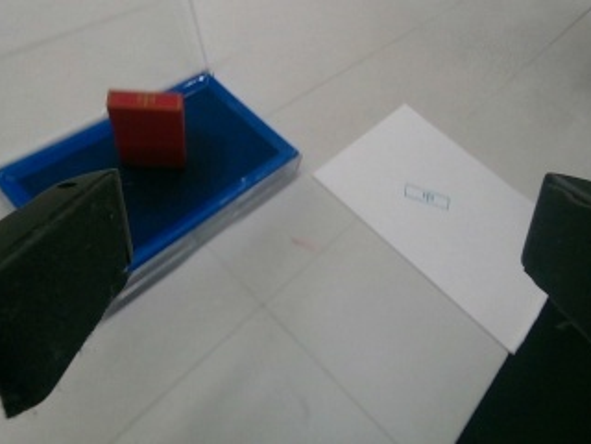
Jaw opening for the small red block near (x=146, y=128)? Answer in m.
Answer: 0.032 m
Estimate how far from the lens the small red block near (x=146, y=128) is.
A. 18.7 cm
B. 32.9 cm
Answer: A. 18.7 cm
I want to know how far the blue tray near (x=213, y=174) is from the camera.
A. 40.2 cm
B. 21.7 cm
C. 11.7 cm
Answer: B. 21.7 cm
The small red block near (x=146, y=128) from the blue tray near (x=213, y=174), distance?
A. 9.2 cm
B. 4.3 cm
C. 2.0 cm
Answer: B. 4.3 cm
